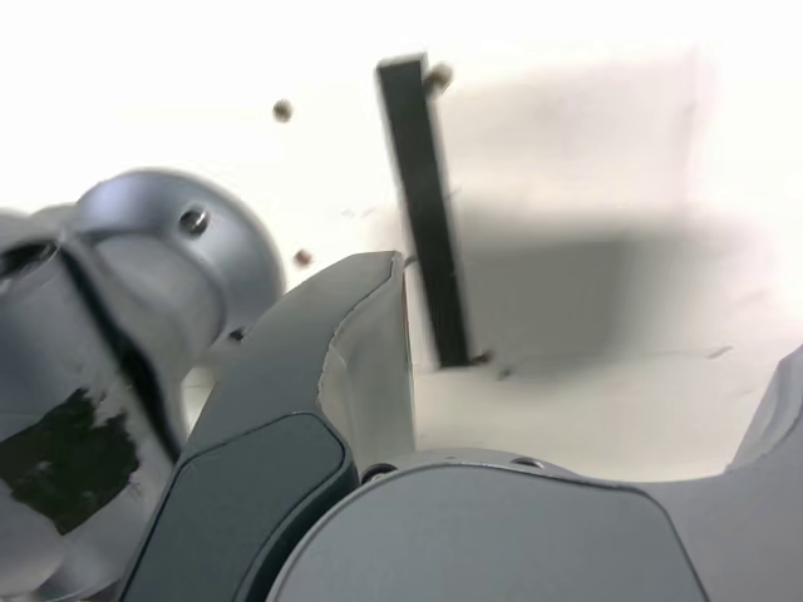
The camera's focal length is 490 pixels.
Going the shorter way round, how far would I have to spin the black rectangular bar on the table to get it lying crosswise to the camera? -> 78°
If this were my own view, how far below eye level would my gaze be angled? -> 57°
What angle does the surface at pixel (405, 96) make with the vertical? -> 90°
